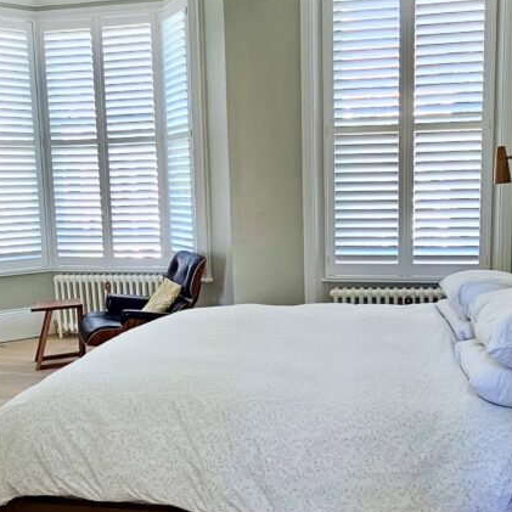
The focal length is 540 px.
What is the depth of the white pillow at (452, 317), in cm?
263.5
